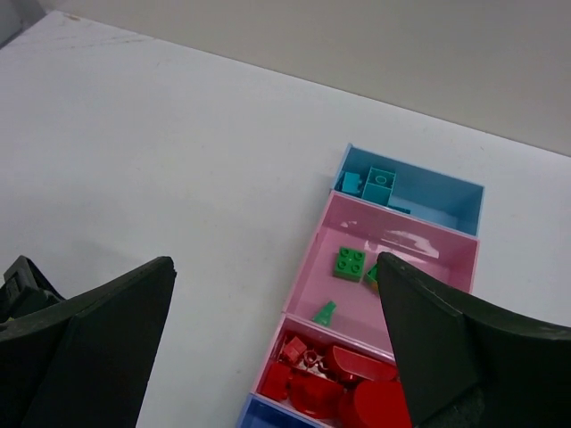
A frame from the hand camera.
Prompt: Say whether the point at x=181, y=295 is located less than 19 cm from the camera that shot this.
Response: no

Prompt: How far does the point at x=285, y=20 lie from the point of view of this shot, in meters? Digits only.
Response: 0.52

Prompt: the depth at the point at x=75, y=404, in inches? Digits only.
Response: 3

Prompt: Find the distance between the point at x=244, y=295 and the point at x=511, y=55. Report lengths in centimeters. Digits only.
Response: 44

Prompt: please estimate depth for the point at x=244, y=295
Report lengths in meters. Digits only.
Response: 0.42

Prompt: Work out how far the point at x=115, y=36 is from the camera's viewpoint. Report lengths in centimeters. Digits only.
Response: 66

